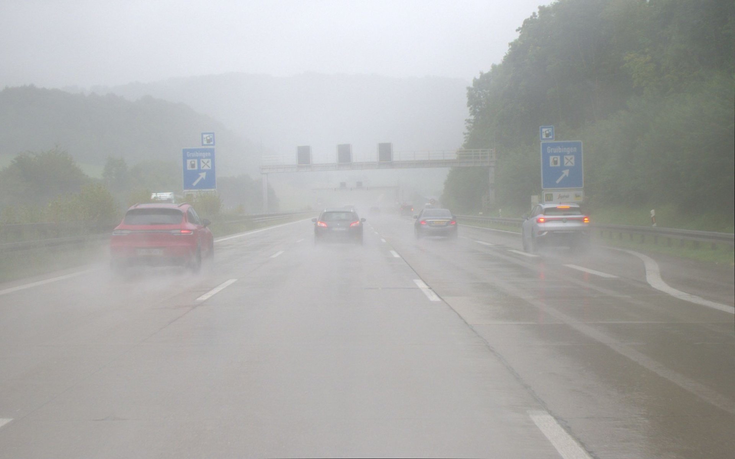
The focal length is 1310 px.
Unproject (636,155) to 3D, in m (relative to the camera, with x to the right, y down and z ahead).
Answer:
(13.96, -3.56, 67.40)

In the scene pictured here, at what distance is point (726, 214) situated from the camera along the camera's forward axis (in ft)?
169

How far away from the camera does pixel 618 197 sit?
76.8m

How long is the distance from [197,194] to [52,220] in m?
43.4

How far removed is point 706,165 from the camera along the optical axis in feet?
159

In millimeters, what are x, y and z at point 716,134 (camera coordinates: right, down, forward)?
(12403, -3160, 46307)

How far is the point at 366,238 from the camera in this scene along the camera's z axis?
45972 millimetres

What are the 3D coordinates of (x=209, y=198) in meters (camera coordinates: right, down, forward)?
(-9.21, -1.53, 77.52)

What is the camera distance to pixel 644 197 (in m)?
76.5

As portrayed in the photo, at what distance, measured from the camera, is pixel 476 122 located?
255ft

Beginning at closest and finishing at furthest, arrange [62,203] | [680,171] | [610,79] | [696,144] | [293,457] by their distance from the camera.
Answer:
[293,457], [62,203], [696,144], [680,171], [610,79]

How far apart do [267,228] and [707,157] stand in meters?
36.1

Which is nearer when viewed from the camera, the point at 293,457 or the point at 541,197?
the point at 293,457

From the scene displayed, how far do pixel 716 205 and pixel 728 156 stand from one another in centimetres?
797

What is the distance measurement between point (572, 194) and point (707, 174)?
98.9ft

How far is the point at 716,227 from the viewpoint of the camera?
164ft

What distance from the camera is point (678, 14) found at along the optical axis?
67.3 metres

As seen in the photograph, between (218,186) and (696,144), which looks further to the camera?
(218,186)

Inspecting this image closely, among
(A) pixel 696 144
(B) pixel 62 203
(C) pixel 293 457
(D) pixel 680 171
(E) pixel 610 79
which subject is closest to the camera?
(C) pixel 293 457

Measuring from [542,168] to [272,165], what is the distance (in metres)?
16.0

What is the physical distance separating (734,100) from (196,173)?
124ft

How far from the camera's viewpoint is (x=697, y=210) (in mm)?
57878
